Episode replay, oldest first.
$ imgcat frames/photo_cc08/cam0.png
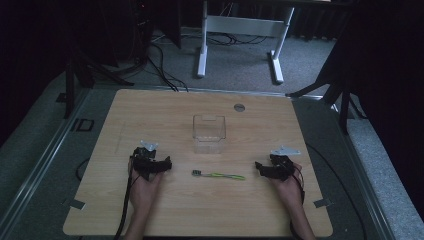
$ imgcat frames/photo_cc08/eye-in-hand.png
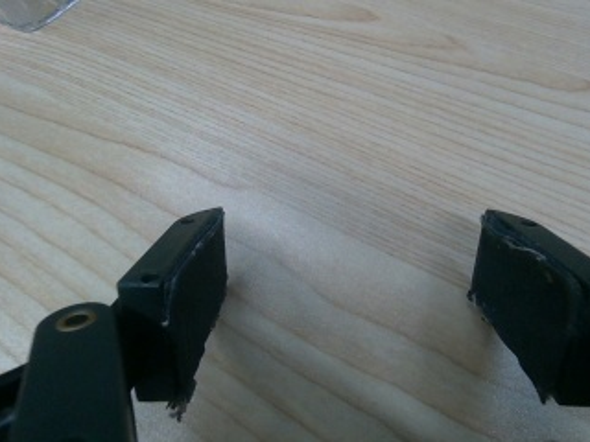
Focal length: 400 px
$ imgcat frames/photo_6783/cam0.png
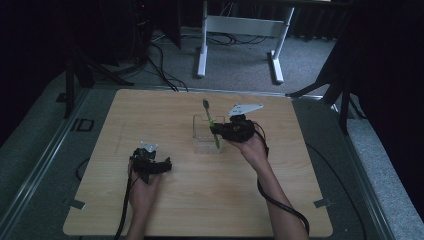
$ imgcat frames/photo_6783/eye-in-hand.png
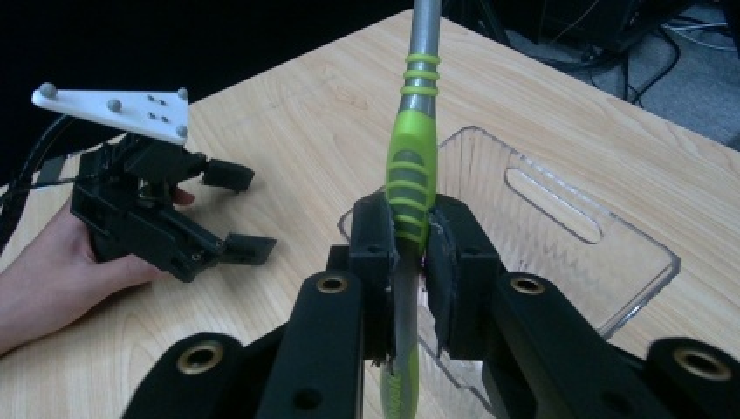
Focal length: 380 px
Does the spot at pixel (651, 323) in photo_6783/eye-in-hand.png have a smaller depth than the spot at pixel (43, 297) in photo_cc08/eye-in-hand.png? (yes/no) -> no
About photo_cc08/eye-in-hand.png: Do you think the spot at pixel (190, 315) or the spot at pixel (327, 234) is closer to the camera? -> the spot at pixel (190, 315)
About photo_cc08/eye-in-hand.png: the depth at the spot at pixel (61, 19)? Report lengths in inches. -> about 6.5 inches
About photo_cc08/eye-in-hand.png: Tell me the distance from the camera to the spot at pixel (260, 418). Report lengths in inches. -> about 3.6 inches
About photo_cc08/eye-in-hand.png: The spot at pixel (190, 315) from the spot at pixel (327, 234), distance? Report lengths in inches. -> about 2.0 inches
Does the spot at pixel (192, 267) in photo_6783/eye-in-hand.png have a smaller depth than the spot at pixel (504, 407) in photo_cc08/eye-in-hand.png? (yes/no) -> no
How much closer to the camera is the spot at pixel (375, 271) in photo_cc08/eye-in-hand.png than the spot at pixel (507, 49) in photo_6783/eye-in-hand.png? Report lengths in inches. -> 14.1 inches
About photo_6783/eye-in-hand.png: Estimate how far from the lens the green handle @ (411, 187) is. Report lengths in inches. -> about 3.7 inches
